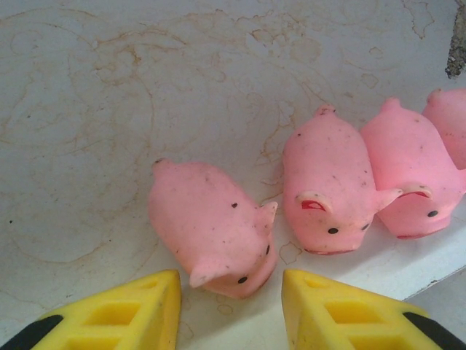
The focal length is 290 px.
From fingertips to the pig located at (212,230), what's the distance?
25 mm
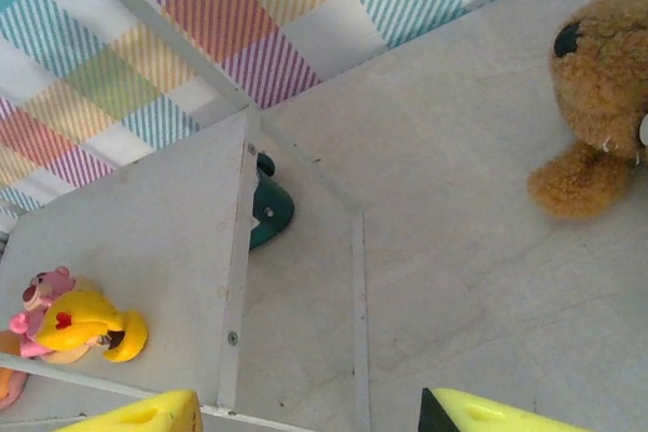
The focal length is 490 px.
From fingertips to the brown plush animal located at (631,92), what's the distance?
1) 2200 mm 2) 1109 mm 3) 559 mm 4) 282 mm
4) 282 mm
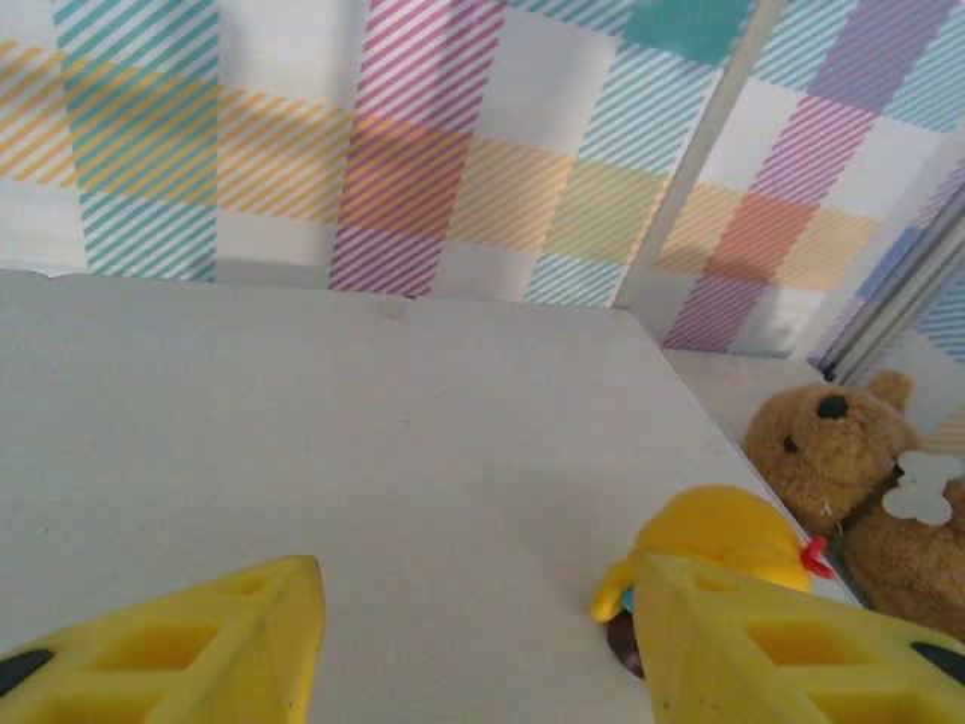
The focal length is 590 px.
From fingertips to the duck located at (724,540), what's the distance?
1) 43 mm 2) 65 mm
2) 65 mm
